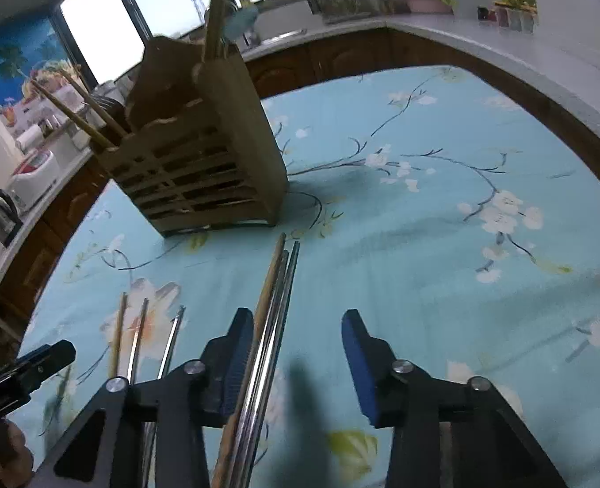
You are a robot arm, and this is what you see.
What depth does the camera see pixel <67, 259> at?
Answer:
13.7 in
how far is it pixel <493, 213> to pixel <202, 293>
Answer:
8.9 in
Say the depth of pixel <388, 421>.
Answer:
2.6 in
